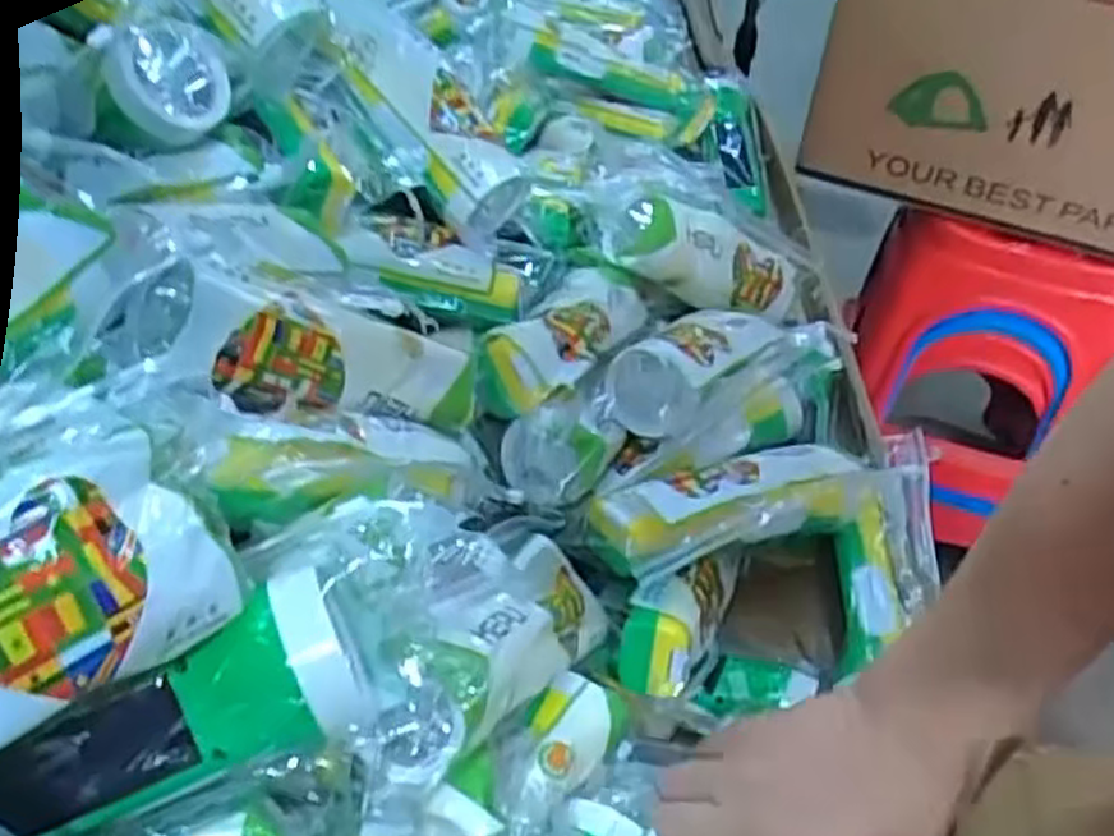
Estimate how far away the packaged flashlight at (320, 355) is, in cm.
43.5
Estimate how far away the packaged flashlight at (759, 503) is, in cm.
55.7
